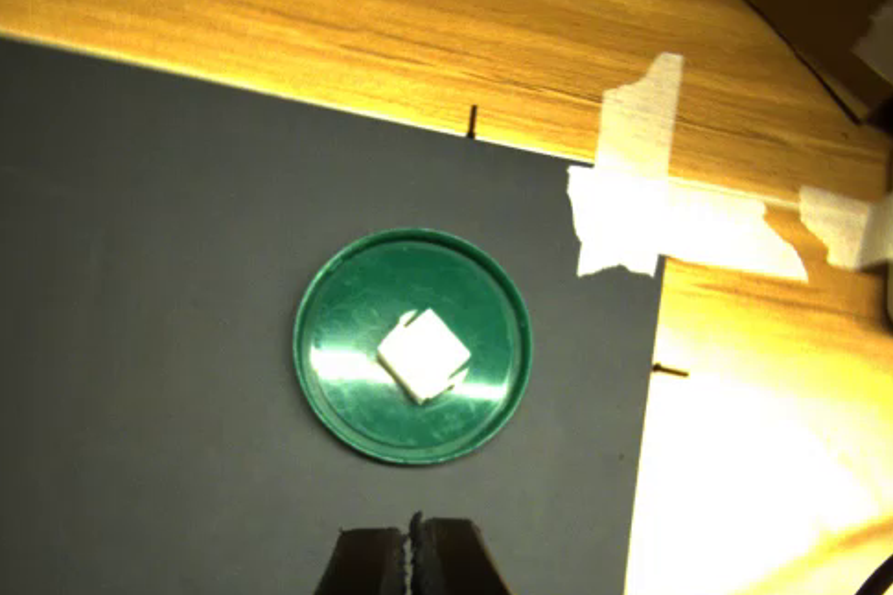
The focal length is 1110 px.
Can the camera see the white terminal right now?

Yep

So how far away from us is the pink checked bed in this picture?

Not in view

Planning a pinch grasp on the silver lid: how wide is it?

Silver lid not visible

